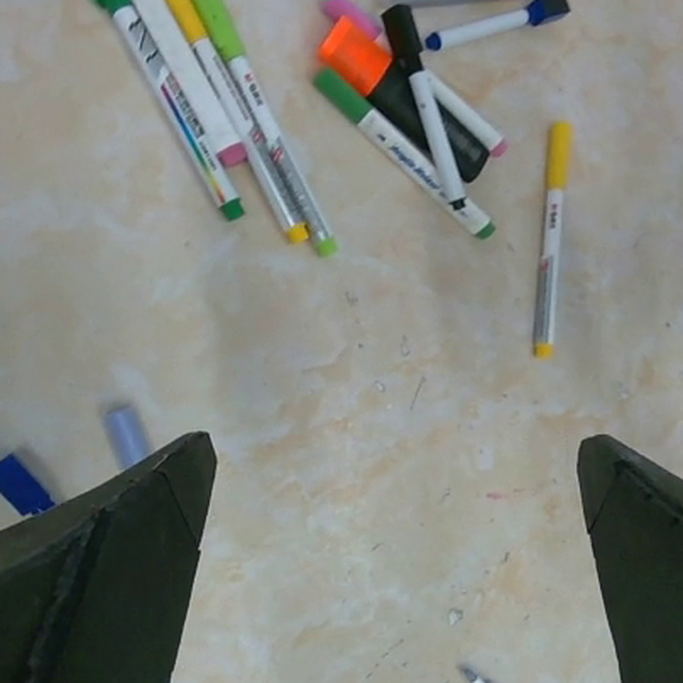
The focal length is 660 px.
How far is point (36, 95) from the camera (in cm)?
27.5
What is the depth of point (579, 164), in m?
0.409
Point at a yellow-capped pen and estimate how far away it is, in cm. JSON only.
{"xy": [560, 142], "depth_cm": 39.1}
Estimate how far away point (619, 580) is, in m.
0.122
